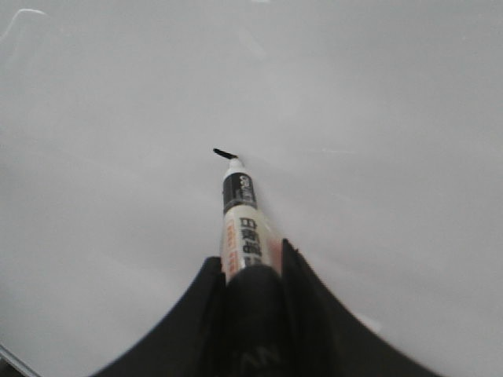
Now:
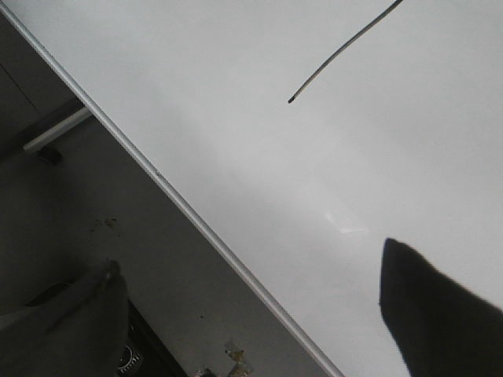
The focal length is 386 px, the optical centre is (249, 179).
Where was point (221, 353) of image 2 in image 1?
out of view
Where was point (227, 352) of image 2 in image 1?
out of view
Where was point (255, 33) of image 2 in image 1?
[134, 246]
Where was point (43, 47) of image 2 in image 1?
out of view
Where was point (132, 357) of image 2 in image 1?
out of view
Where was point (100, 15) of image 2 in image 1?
out of view
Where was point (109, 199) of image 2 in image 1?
out of view
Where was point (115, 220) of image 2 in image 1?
out of view
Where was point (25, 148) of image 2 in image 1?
out of view
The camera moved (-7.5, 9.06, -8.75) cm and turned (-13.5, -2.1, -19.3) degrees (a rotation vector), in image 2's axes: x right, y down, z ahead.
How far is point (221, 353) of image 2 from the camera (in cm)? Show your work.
Match in image 1: out of view, so can't triangulate
Depth: about 109.7 cm
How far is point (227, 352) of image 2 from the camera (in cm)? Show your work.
Match in image 1: out of view, so can't triangulate
Depth: about 109.8 cm
